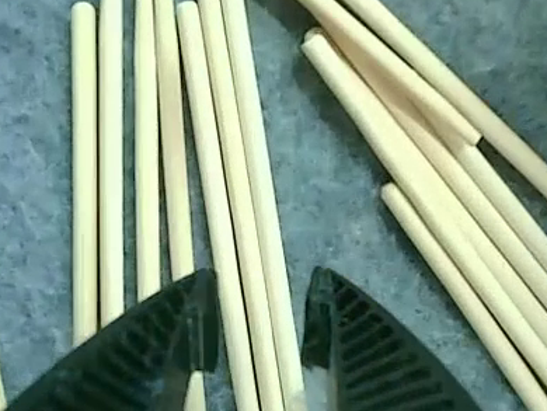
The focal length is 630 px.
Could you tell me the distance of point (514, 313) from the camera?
157mm

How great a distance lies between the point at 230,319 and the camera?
158mm

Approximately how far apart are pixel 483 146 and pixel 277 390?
0.080 m

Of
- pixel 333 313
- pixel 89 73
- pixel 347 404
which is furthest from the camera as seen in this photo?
pixel 89 73

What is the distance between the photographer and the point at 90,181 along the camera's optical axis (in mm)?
154

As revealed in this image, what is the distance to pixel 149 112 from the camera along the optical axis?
0.153m

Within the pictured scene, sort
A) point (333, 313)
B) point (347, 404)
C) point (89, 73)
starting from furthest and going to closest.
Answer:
point (89, 73) > point (333, 313) > point (347, 404)

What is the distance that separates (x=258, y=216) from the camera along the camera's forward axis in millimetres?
158

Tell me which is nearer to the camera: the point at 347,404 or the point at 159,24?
the point at 347,404

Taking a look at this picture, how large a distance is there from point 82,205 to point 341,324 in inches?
3.00

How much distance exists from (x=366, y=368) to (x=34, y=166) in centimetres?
10.1

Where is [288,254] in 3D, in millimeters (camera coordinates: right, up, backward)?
(4, -12, -161)

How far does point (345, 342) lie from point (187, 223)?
0.208 feet

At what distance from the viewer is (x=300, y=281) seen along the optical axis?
16.1cm

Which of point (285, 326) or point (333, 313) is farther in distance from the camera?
point (285, 326)

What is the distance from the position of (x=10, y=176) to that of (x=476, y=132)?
4.57 inches

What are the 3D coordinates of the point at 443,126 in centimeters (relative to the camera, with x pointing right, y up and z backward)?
(4.2, 1.9, -15.4)

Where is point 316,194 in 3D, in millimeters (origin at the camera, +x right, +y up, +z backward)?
(11, 3, -159)

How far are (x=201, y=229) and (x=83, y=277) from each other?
1.22 inches

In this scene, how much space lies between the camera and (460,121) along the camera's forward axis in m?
0.154

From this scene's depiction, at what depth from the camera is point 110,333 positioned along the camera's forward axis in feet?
0.347

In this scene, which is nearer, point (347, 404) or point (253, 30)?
point (347, 404)

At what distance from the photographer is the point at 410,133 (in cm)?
15.4
